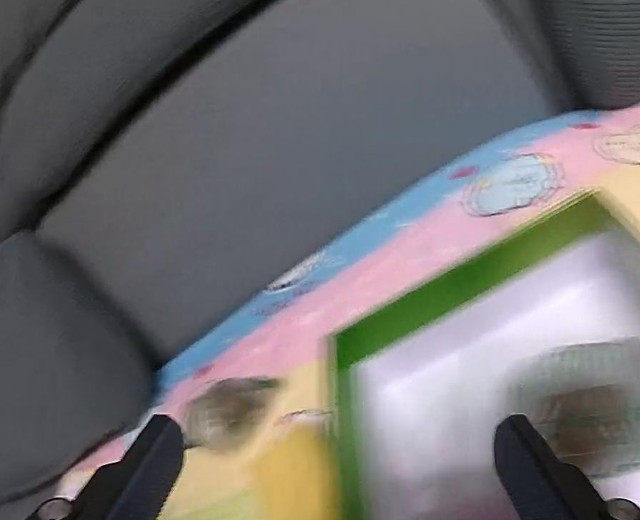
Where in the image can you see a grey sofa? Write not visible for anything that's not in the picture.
column 272, row 112
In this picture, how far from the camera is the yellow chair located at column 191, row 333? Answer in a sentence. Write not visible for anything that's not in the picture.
not visible
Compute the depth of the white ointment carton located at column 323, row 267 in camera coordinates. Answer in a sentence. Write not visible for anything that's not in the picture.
not visible
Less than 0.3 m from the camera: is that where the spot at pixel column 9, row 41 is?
No.
